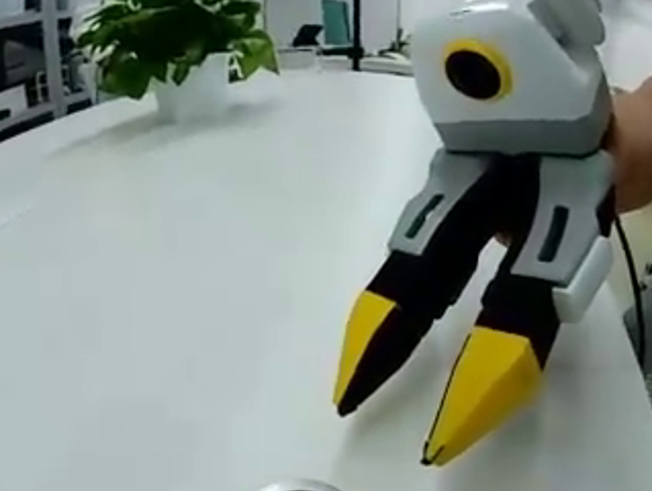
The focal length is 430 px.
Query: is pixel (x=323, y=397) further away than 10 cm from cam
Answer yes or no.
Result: yes
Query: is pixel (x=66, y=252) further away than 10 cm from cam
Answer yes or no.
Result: yes
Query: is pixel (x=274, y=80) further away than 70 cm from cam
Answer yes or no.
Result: yes
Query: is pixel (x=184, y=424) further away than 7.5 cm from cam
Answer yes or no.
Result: yes
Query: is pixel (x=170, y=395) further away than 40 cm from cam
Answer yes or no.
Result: no
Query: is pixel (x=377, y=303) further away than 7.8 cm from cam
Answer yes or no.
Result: yes
